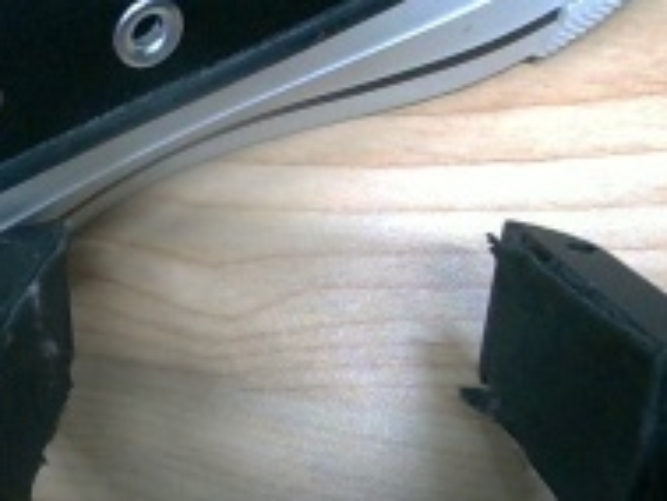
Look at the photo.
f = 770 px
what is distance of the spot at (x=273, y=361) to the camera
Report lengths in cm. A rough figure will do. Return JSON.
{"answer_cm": 11}
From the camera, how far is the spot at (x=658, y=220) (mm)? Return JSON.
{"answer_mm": 132}
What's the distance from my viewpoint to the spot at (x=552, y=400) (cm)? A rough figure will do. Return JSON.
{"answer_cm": 9}
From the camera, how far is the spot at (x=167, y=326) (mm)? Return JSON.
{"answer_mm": 113}
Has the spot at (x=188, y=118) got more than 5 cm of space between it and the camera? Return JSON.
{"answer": true}
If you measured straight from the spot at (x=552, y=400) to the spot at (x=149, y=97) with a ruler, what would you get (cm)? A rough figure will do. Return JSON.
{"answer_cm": 6}
